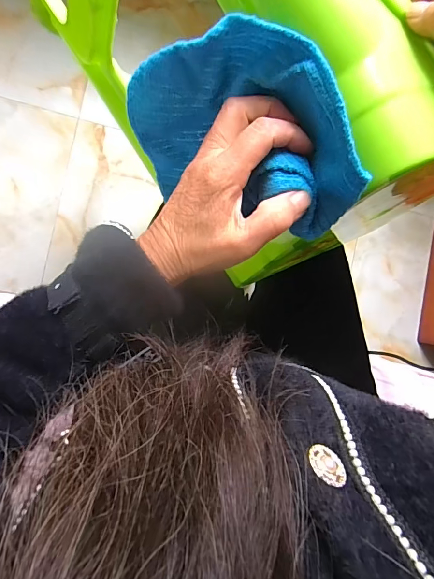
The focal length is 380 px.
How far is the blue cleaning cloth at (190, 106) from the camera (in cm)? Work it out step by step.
Edges: (220, 19), (317, 238)
Physical span: about 18.1 cm
Span in pixels = sqrt((317 - 220)^2 + (238 - 19)^2) = 240 px
Distance = focal length * physical span / span in pixels = 380 * 18.1 / 240 = 28.7 cm
